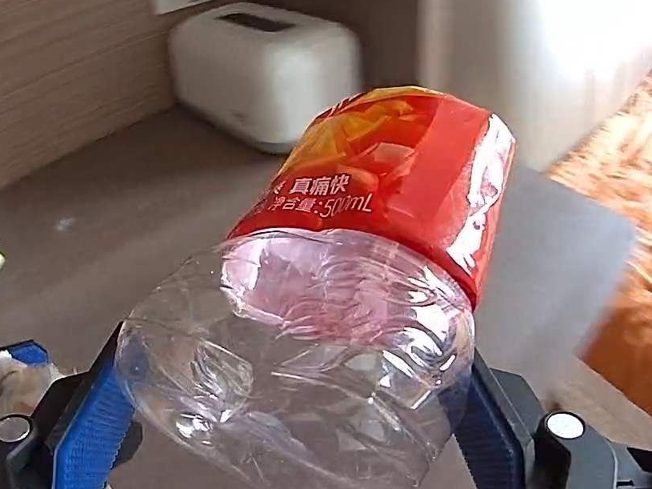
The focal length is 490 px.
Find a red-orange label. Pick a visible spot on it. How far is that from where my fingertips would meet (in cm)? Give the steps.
Where the fingertips would meet: at (292, 343), depth ≈ 12.9 cm
Red-orange label: at (411, 168), depth ≈ 10.9 cm
Ahead = object depth - fingertip depth = 10.9 - 12.9 = -2.0 cm
Right of the fingertips ≈ 2.7 cm
Down from the fingertips ≈ -4.5 cm
Straight-line distance = √(ahead² + right² + down²) = √((-2.0)² + 2.7² + (-4.5)²) = 5.6 cm
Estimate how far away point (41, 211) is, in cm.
37.6
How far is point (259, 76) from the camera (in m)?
0.365
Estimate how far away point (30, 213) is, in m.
0.376
